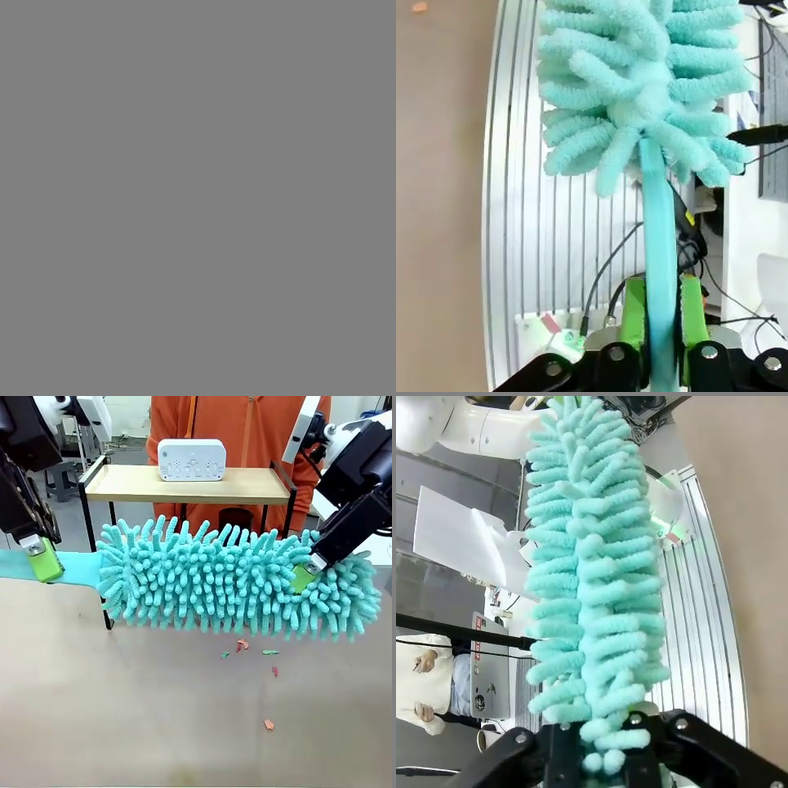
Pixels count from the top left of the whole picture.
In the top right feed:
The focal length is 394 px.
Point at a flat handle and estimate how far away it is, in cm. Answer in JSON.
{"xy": [661, 258], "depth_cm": 13.7}
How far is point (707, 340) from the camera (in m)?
0.120
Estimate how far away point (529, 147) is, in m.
0.666
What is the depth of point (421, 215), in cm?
43.7
